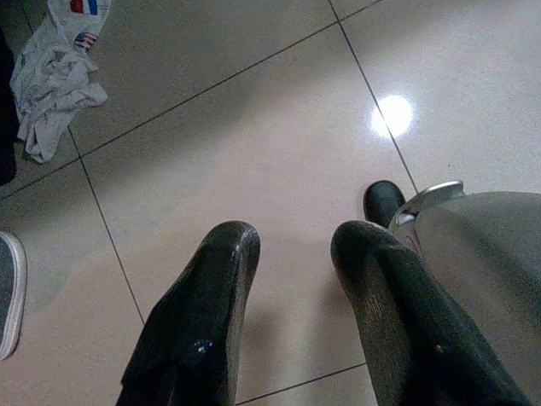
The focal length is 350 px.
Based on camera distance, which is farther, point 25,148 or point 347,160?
point 25,148

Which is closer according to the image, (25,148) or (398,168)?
(398,168)

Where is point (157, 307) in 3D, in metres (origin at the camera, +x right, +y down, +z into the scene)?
(-0.022, 0.020, 0.067)

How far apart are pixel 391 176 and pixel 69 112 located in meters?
0.618

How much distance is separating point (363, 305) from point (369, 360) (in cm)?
1.3

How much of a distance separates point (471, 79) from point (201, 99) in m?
0.459

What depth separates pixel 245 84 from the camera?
629 mm

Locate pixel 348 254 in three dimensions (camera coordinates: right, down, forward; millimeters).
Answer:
(21, 14, 92)

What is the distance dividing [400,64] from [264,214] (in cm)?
34.4

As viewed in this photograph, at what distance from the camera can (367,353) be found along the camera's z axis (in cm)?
8.5

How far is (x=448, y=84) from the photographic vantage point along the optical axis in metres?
0.566

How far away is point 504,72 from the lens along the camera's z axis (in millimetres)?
549

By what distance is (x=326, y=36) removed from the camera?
603mm

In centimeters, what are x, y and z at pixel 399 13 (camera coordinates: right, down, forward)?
(21.6, -31.7, 57.8)

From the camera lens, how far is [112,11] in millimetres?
659

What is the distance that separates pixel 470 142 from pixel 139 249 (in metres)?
0.622

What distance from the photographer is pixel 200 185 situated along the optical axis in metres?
0.649

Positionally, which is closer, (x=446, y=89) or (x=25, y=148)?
(x=446, y=89)

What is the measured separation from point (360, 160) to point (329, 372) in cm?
36.6

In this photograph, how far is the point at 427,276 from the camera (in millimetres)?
69

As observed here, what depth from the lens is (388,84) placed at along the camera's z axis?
58.6 cm
